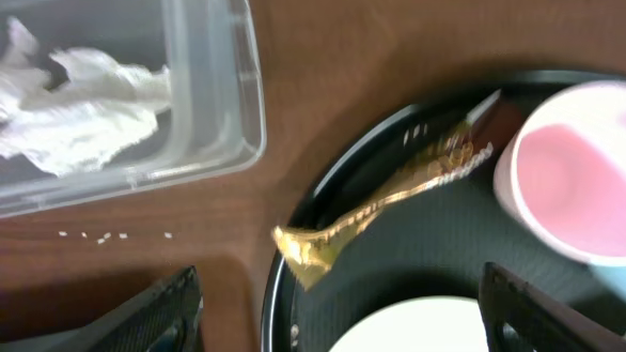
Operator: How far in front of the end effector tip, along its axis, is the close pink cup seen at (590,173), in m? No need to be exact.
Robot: 0.11 m
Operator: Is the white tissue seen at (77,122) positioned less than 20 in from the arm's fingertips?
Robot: yes
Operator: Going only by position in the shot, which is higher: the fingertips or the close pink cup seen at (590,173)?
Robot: the close pink cup seen at (590,173)
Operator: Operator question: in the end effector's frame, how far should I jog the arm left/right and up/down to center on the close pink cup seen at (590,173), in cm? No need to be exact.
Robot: right by 15 cm and down by 3 cm
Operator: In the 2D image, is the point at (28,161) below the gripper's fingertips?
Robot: no
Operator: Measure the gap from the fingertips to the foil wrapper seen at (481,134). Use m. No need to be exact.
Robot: 0.15 m
